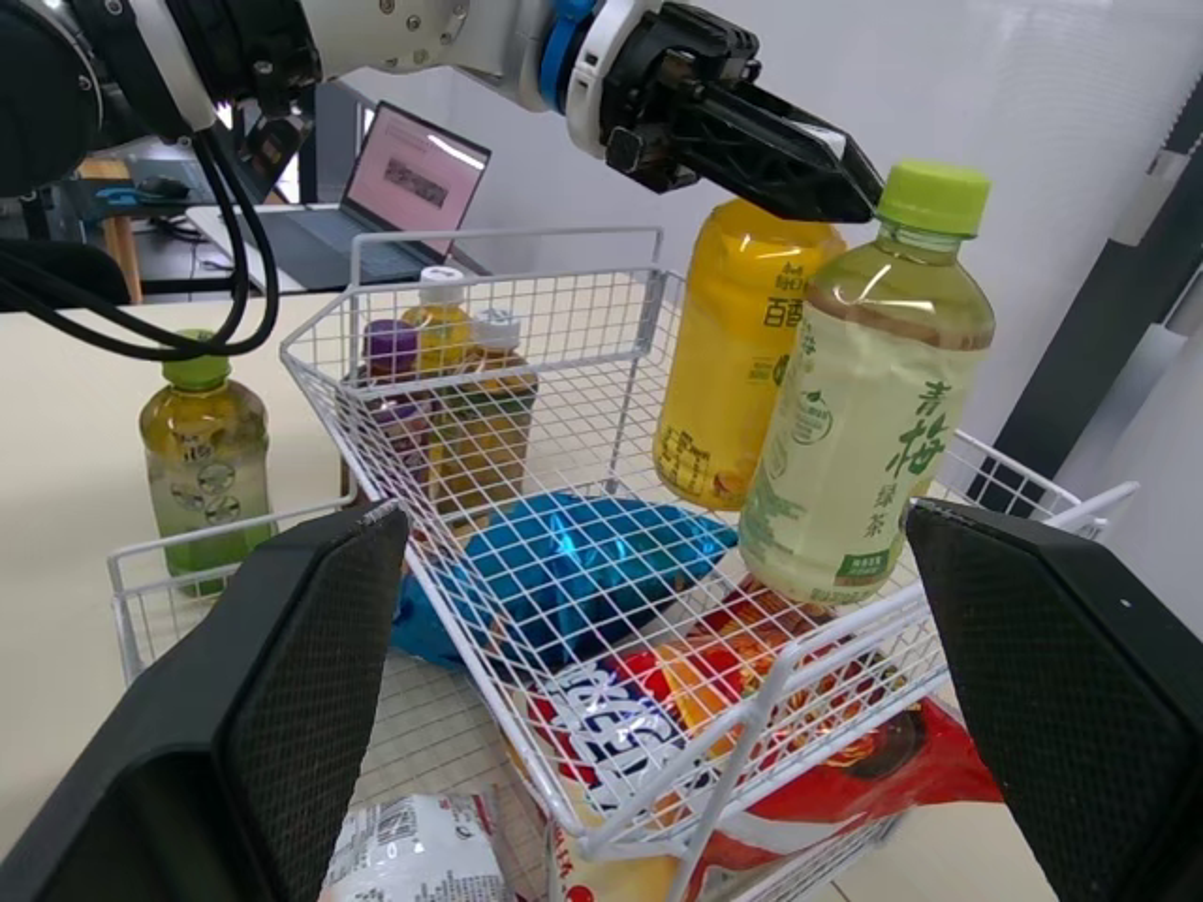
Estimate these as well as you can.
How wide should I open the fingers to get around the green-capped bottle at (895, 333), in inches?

2.3 in

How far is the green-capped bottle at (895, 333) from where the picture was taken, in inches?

8.8 in

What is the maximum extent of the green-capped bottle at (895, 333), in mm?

161 mm

